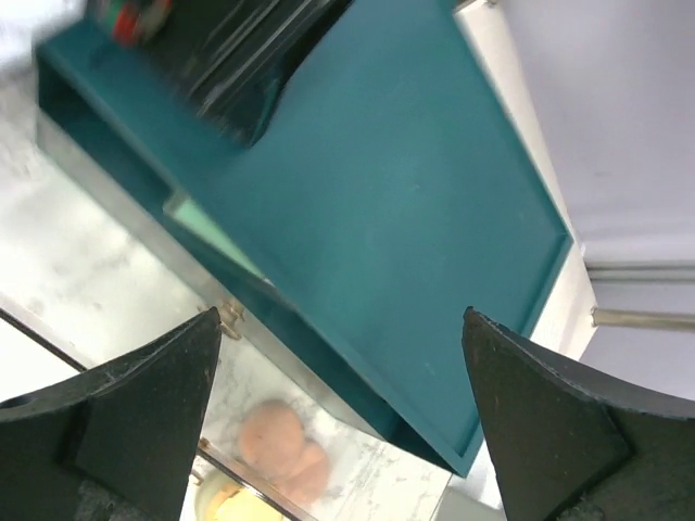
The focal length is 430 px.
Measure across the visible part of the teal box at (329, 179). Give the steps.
Actual size ≈ 23.3 cm
Edge pixels: (227, 286), (464, 41)
Size in pixels = √((464 - 227)² + (286 - 41)²) = 341 px
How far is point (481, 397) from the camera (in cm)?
12.8
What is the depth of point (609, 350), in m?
0.671
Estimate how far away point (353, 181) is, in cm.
23.8
